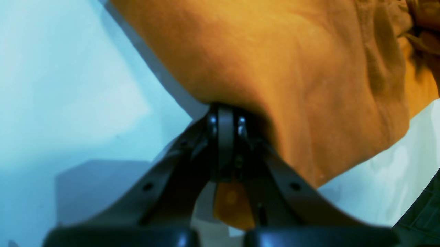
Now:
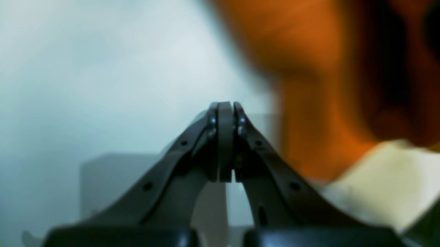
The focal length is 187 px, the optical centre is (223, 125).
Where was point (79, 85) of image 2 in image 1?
out of view
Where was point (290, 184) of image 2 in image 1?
on the gripper
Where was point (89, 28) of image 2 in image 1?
out of view
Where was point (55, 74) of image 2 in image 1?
out of view
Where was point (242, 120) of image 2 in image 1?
on the gripper
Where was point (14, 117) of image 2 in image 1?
out of view
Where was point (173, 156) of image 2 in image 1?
on the gripper
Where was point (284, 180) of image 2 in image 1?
on the gripper
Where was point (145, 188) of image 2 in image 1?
on the gripper
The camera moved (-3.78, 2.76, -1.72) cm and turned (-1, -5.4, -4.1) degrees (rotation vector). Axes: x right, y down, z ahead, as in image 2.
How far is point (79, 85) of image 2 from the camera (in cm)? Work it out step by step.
Match in image 1: out of view, so can't triangulate
Estimated depth ≈ 10.8 cm
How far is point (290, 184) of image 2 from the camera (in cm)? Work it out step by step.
Match in image 1: it moves with the camera, so can't triangulate
Estimated depth ≈ 6.4 cm
